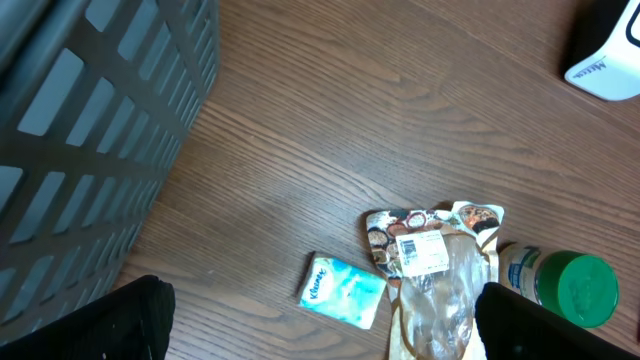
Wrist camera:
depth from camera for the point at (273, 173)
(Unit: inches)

13.2 inches.

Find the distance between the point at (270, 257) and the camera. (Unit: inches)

13.0 inches.

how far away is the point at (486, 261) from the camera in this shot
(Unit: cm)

35.3 centimeters.

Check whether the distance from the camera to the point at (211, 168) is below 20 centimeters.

No.

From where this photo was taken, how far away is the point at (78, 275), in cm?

19.3 centimeters.

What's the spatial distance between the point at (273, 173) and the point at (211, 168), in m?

0.062 meters.

